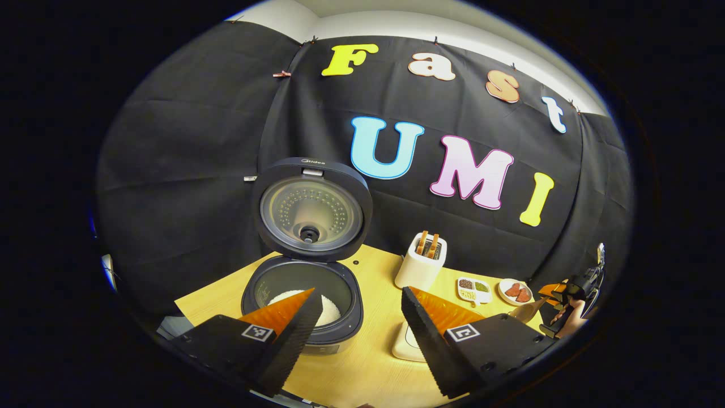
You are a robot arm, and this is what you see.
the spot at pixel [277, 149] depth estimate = 878 millimeters
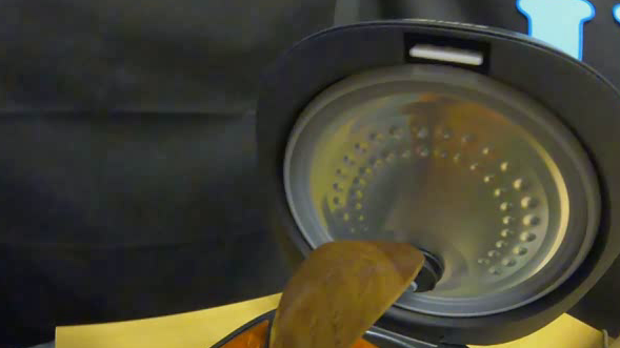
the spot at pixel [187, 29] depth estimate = 778 millimeters
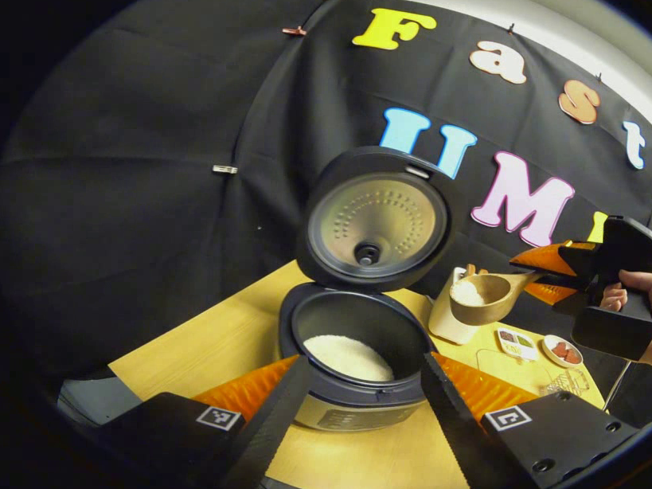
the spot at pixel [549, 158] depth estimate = 597 millimeters
